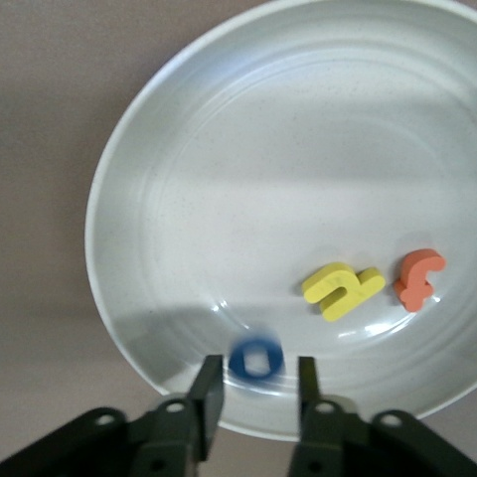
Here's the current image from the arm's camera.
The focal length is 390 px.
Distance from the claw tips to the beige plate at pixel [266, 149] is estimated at 0.10 meters.
